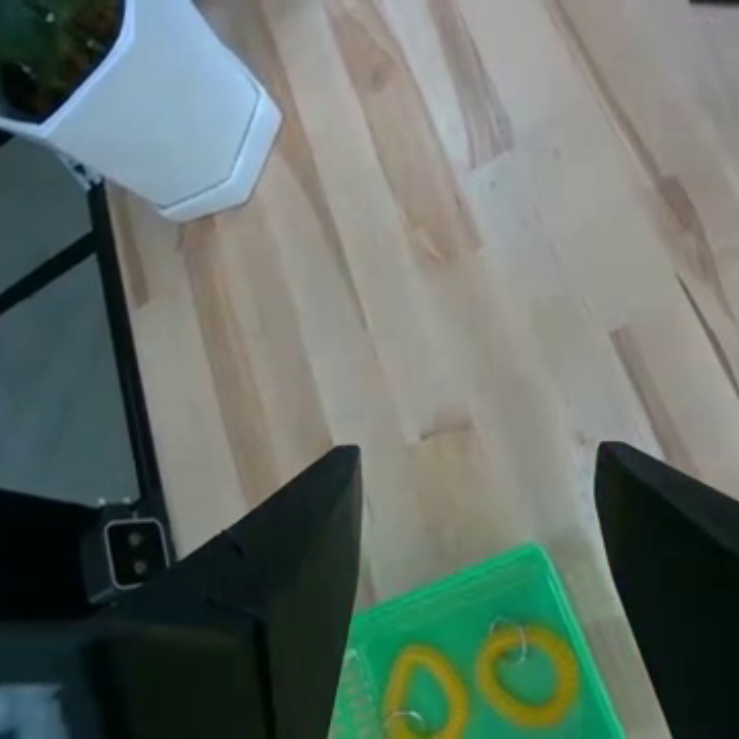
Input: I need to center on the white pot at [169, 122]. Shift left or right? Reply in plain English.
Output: With respect to the fingers, the white pot is located on the left.
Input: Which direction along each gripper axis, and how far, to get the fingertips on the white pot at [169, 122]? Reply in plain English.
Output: Measured from the fingertips in the gripper's frame, the white pot at [169, 122] lies 16.8 cm left, 5.3 cm up and 33.5 cm forward.
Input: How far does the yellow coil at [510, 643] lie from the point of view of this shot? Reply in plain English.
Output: From where the picture was taken, the yellow coil at [510, 643] is about 34.6 cm away.
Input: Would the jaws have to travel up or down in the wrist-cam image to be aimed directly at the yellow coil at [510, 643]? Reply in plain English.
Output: To point right at the yellow coil at [510, 643], the image-frame shift for the gripper is down.
